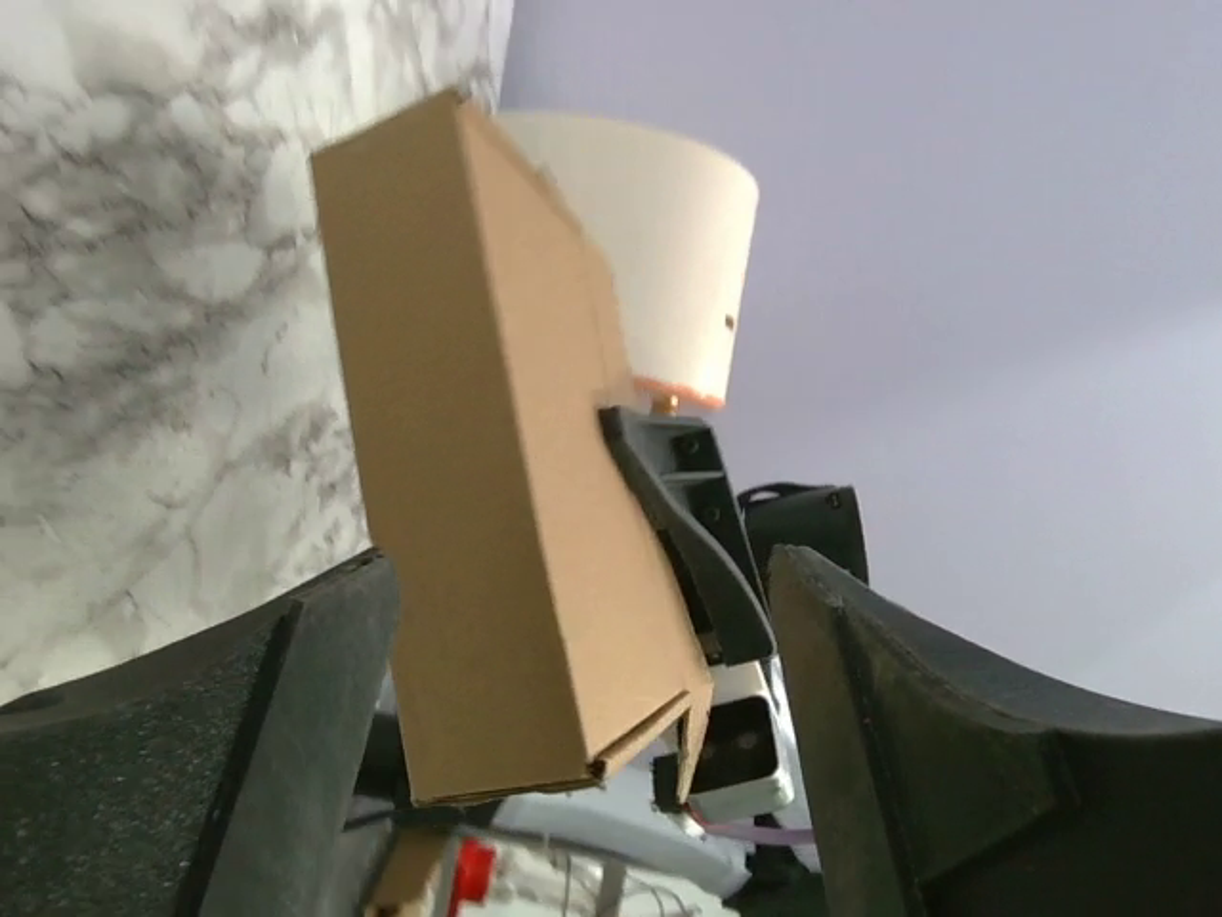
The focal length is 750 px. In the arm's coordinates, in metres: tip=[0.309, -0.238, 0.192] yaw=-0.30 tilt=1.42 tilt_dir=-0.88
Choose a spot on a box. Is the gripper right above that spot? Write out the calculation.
Box: at (548, 658)
Where the gripper would land: left of the image
Gap right in the image: about -0.023 m, after correcting for the viewing angle (in raw pixels, the point is right of the landing spot)
Gap up in the image: about -0.026 m
Image right, in the arm's axes = (cos(yaw), sin(yaw)) = (cos(-0.30), sin(-0.30)) = (0.955, -0.296)
Image up, in the arm's axes = (-sin(yaw), cos(yaw)) = (0.296, 0.955)
Move = gap right * image right + gap up * image up = -0.023 * (0.955, -0.296) + (-0.026) * (0.296, 0.955) = (-0.030, -0.018) m
Target = tip + move = (0.309, -0.238) + (-0.030, -0.018) = (0.279, -0.256) m
Length of the move = sqrt((-0.030)^2 + (-0.018)^2) = 0.035 m
Lined up (within 0.02 m)? 0.035 >= 0.02, so no
